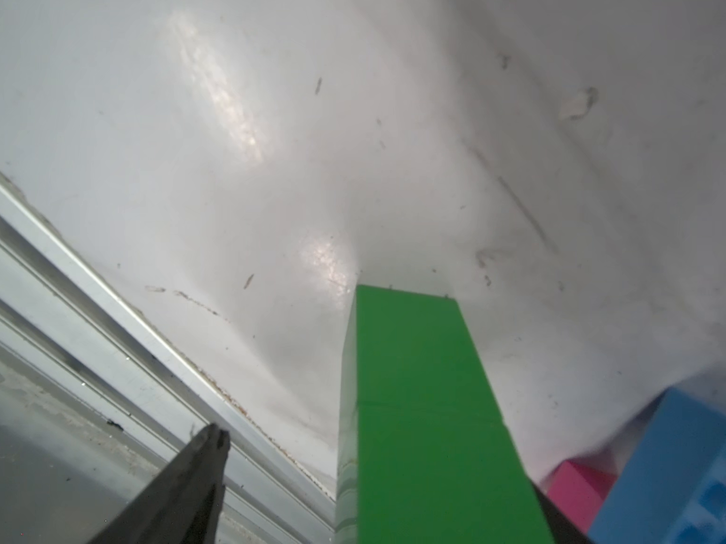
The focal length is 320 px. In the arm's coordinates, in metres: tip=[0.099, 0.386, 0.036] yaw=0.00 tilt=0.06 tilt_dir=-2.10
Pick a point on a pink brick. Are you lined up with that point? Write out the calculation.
Pink brick: at (578, 493)
Spot straight below the gripper: (343, 374)
Error right in the image ≈ 0.100 m
Error up in the image ≈ -0.053 m
Image right, in the arm's axes = (cos(yaw), sin(yaw)) = (cos(0.00), sin(0.00)) = (1.000, 0.000)
Image up, in the arm's axes = (-sin(yaw), cos(yaw)) = (0.000, 1.000)
Move = error right × image right + error up × image up = 0.100 × (1.000, 0.000) + (-0.053) × (0.000, 1.000) = (0.100, -0.053) m
Target = tip + move = (0.099, 0.386) + (0.100, -0.053) = (0.199, 0.333) m
Length of the move = √(0.100² + (-0.053)²) = 0.113 m
Lined up (within 0.02 m)? 0.113 ≥ 0.02, so no
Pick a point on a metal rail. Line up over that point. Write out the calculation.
Metal rail: at (45, 283)
Spot straight below the gripper: (343, 374)
Error right in the image ≈ -0.099 m
Error up in the image ≈ 0.034 m
Image right, in the arm's axes = (cos(yaw), sin(yaw)) = (cos(0.00), sin(0.00)) = (1.000, 0.000)
Image up, in the arm's axes = (-sin(yaw), cos(yaw)) = (0.000, 1.000)
Move = error right × image right + error up × image up = -0.099 × (1.000, 0.000) + 0.034 × (0.000, 1.000) = (-0.099, 0.034) m
Target = tip + move = (0.099, 0.386) + (-0.099, 0.034) = (0.000, 0.420) m
Length of the move = √((-0.099)² + 0.034²) = 0.105 m
Lined up already (within 0.02 m)? 0.105 ≥ 0.02, so no
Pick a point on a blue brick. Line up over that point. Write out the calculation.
Blue brick: at (705, 473)
Spot straight below the gripper: (343, 374)
Error right in the image ≈ 0.114 m
Error up in the image ≈ -0.011 m
Image right, in the arm's axes = (cos(yaw), sin(yaw)) = (cos(0.00), sin(0.00)) = (1.000, 0.000)
Image up, in the arm's axes = (-sin(yaw), cos(yaw)) = (0.000, 1.000)
Move = error right × image right + error up × image up = 0.114 × (1.000, 0.000) + (-0.011) × (0.000, 1.000) = (0.114, -0.011) m
Target = tip + move = (0.099, 0.386) + (0.114, -0.011) = (0.213, 0.375) m
Length of the move = √(0.114² + (-0.011)²) = 0.115 m
Lined up already (within 0.02 m)? 0.115 ≥ 0.02, so no
